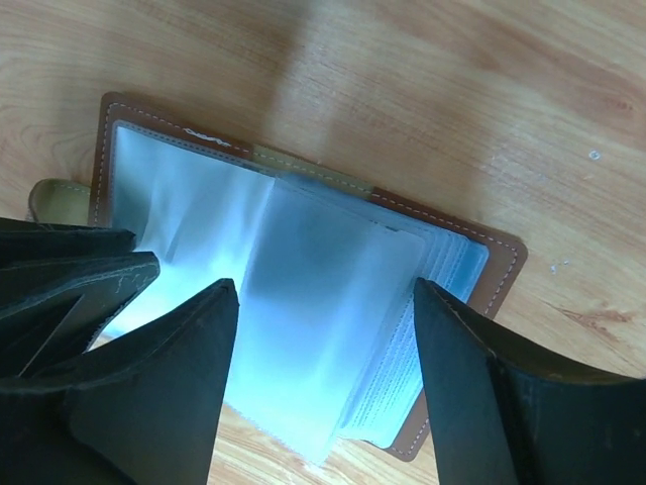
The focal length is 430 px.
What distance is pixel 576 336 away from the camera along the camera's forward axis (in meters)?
0.159

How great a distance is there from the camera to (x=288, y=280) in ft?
0.503

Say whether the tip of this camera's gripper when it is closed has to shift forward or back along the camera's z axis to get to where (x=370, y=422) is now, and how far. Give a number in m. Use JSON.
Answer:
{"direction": "forward", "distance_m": 0.020}

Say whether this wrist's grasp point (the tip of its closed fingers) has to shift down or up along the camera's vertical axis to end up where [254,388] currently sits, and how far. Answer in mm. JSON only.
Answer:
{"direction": "down", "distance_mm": 40}

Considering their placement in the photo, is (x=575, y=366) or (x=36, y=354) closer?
(x=575, y=366)

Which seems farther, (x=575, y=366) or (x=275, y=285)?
(x=275, y=285)

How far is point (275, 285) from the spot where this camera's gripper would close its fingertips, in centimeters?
1.3

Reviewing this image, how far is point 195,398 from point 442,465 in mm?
64

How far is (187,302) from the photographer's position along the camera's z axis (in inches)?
4.72

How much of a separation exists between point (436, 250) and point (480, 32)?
6.9 cm

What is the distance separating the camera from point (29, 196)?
17.2 cm

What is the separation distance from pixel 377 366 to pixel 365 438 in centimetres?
3.7

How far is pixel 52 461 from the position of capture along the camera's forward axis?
56 millimetres

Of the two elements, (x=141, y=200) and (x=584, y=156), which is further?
(x=141, y=200)

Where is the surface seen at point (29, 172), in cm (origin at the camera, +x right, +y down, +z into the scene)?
(-11.9, -2.8, 17.3)

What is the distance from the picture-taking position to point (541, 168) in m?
0.140

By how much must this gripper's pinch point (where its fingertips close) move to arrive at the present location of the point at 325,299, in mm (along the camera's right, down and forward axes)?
(7, 3, 2)

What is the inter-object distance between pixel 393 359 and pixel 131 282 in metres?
0.097

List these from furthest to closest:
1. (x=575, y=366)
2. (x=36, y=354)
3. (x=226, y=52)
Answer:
(x=226, y=52) > (x=36, y=354) > (x=575, y=366)

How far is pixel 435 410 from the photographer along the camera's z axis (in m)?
0.115

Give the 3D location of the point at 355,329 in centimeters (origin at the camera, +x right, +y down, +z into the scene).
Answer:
(1.1, 3.1, 15.2)

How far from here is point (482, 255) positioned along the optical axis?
0.151 meters

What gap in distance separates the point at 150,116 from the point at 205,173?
0.030 meters

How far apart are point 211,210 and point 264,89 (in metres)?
0.047

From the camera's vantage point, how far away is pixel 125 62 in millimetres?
151

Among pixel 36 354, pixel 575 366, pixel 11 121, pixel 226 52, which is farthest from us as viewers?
pixel 11 121

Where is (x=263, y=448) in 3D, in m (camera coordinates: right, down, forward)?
(-0.028, 0.098, 0.206)
